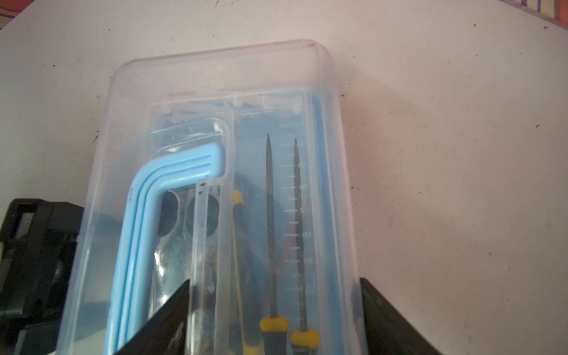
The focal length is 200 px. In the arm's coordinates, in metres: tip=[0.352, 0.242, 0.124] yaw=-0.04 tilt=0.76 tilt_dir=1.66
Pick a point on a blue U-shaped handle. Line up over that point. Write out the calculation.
Blue U-shaped handle: at (178, 169)
Where the gripper would land: (283, 262)
Gap right in the image ≈ -0.048 m
Gap up in the image ≈ 0.056 m
Image right, in the arm's axes = (cos(yaw), sin(yaw)) = (cos(-0.04), sin(-0.04)) = (0.999, -0.040)
Image up, in the arm's axes = (-sin(yaw), cos(yaw)) = (0.040, 0.999)
Move = gap right * image right + gap up * image up = -0.048 * (0.999, -0.040) + 0.056 * (0.040, 0.999) = (-0.046, 0.058) m
Target = tip + move = (0.352, 0.242) + (-0.046, 0.058) = (0.306, 0.300) m
Length of the move = sqrt((-0.046)^2 + 0.058^2) = 0.074 m
Already lined up (within 0.02 m)? 0.074 >= 0.02, so no
